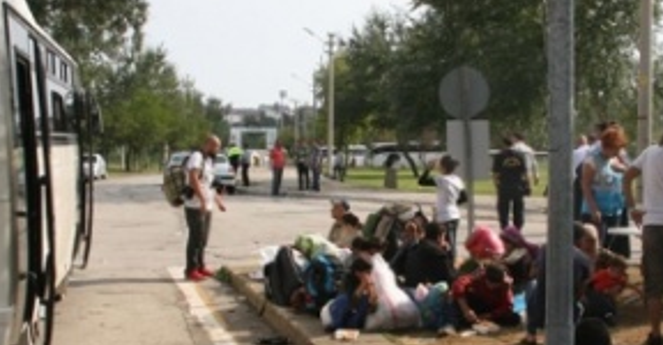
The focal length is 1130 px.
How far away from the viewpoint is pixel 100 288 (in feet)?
47.3

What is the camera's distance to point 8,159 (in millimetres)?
7106

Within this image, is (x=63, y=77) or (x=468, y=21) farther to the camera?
(x=468, y=21)

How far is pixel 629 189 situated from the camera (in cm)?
1000

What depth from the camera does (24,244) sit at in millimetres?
7528

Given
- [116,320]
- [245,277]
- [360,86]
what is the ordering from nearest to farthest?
[116,320]
[245,277]
[360,86]

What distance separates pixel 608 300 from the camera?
976 centimetres

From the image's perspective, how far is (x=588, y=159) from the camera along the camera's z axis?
12089mm

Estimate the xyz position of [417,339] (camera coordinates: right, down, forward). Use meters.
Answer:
(0.77, 1.48, 10.03)

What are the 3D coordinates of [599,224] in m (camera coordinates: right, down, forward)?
(2.85, 0.55, 11.87)

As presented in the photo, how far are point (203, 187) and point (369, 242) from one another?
4.75 m

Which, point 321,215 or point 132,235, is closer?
point 132,235

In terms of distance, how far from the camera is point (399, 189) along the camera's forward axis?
143ft

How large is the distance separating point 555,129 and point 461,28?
82.6 ft

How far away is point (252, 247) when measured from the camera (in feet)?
64.2

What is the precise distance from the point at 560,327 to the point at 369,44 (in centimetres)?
3889

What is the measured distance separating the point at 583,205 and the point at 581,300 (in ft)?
12.2

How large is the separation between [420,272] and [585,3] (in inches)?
727

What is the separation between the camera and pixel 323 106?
77.5 meters

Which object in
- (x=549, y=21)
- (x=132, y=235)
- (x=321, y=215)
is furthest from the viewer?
(x=321, y=215)

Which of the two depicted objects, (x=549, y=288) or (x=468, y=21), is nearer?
(x=549, y=288)

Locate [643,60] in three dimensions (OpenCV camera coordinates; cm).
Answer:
(534, -191, 1901)

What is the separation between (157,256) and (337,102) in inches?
2085
